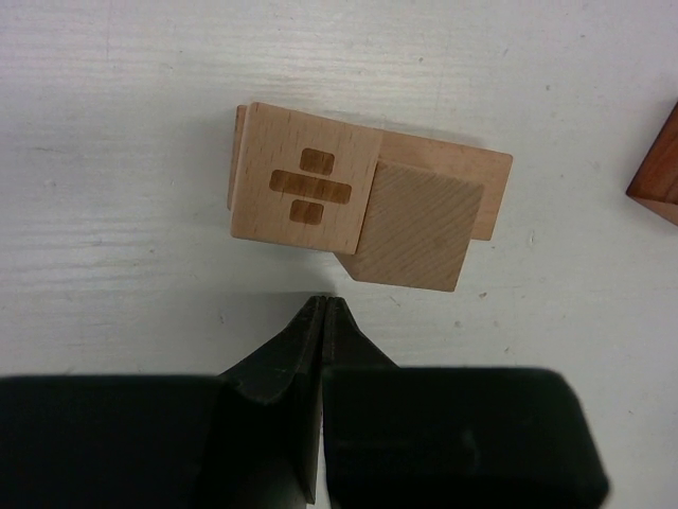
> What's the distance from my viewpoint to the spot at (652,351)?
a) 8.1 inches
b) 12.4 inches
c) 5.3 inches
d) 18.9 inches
a) 8.1 inches
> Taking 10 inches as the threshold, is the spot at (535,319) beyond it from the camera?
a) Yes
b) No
b) No
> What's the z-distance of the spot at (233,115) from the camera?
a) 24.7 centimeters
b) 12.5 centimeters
b) 12.5 centimeters
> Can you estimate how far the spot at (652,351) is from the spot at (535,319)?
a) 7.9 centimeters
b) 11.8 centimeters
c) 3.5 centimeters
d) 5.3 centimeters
a) 7.9 centimeters
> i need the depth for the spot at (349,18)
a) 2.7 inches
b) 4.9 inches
b) 4.9 inches
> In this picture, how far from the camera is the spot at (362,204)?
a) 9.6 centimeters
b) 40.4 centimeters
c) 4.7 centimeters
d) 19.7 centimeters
a) 9.6 centimeters
